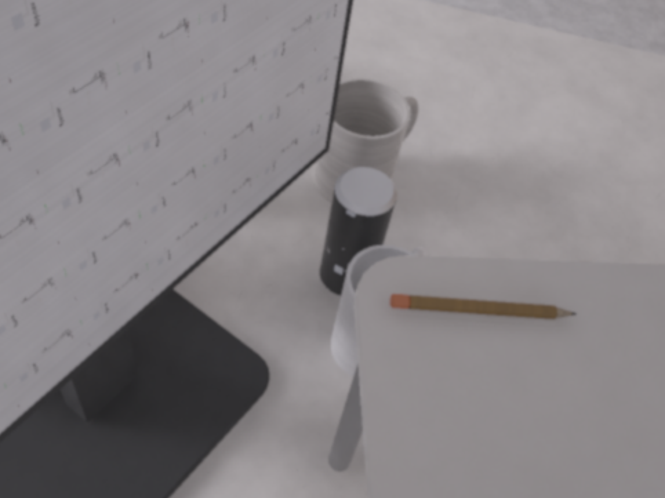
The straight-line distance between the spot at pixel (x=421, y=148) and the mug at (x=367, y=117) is 0.09 metres.
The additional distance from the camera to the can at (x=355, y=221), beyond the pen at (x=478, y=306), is 0.22 metres.
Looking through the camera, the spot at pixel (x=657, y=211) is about 0.82 metres away.
